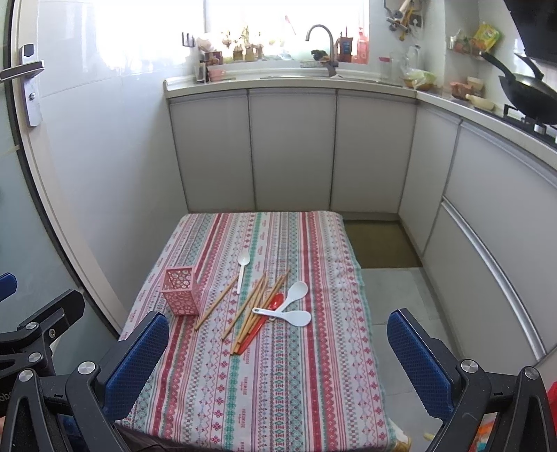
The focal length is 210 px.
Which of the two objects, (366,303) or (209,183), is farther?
(209,183)

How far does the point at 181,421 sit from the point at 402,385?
0.67 m

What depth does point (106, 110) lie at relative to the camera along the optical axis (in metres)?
0.53

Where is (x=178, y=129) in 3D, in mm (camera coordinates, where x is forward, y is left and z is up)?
(1042, 486, 501)

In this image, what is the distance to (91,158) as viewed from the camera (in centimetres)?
51.6

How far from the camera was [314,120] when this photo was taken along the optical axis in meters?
1.04

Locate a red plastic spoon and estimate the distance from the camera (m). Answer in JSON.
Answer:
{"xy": [277, 300], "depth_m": 0.539}

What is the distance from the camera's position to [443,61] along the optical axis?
85.6 centimetres

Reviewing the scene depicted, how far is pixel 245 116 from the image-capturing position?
1027 millimetres

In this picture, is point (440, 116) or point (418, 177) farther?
point (418, 177)

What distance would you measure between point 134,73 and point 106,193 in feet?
1.49

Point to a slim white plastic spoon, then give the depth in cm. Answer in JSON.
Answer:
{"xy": [241, 273], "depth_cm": 60.0}

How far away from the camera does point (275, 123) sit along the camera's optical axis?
3.452ft

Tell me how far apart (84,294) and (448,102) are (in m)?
1.20

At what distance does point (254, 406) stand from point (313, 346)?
167mm

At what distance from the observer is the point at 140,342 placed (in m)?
0.08

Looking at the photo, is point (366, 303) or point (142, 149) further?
point (142, 149)

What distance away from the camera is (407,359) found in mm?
82

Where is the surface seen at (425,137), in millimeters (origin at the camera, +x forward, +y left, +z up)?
(854, -640, 409)
